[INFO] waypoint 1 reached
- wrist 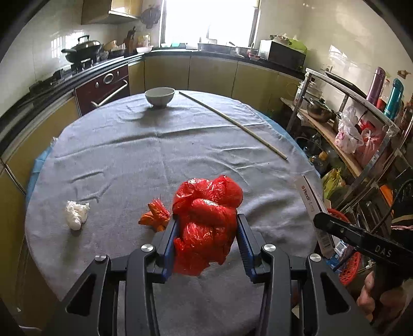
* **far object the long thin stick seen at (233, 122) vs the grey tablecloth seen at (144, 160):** The long thin stick
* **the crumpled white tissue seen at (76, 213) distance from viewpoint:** 8.0 in
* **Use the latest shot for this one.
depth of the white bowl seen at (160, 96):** 19.0 in
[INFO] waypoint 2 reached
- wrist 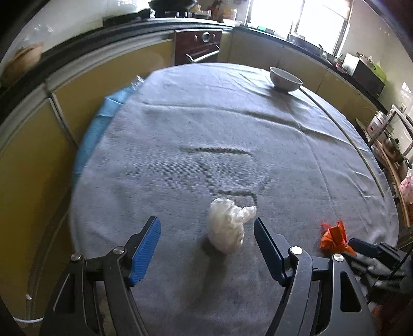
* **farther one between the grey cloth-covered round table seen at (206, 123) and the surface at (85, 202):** The grey cloth-covered round table seen at (206, 123)
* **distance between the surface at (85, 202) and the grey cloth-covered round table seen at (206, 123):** 8.8 in
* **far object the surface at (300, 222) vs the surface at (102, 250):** The surface at (300, 222)
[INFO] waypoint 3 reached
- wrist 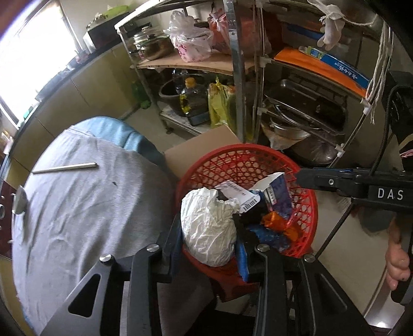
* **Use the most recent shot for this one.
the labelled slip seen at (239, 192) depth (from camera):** 11.2 in
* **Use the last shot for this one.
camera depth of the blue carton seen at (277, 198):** 9.9 in
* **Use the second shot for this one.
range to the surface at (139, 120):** 9.7 in
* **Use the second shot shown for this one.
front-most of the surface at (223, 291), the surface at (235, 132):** The surface at (223, 291)
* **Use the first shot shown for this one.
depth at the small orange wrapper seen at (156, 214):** 9.1 in
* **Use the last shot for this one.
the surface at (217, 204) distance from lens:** 3.8 in
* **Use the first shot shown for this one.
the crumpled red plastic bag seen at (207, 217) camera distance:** 4.0 in
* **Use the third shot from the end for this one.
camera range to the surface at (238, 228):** 4.1 in
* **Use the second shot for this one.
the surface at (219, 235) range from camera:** 5.3 in
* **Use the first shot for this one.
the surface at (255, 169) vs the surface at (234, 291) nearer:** The surface at (234, 291)
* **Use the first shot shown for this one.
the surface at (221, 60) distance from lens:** 44.1 in
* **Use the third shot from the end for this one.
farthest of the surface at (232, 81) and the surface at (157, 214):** The surface at (232, 81)
